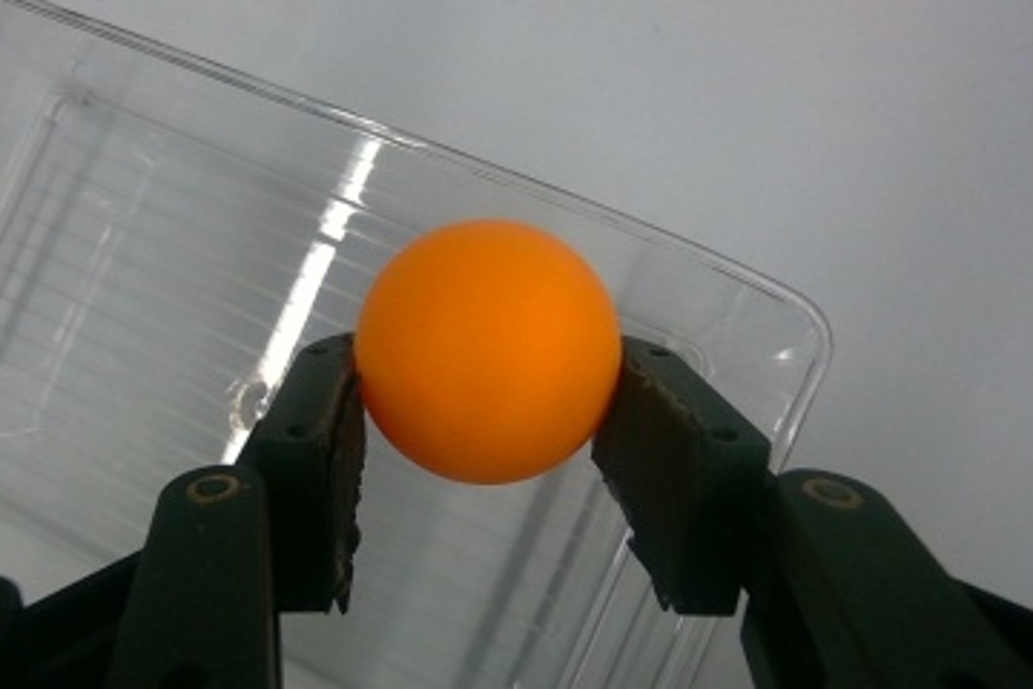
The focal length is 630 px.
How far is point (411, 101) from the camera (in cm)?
22.1
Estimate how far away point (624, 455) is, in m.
0.08
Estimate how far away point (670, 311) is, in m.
0.21
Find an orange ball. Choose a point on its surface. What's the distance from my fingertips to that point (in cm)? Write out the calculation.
Where the fingertips would meet: pixel (480, 386), depth ≈ 11.4 cm
Orange ball: pixel (489, 334), depth ≈ 7.7 cm
Ahead = object depth - fingertip depth = 7.7 - 11.4 = -3.7 cm
Right of the fingertips ≈ -0.2 cm
Down from the fingertips ≈ -0.9 cm
Total distance = sqrt(ahead^2 + right^2 + down^2) = sqrt((-3.7)^2 + (-0.2)^2 + (-0.9)^2) = 3.8 cm
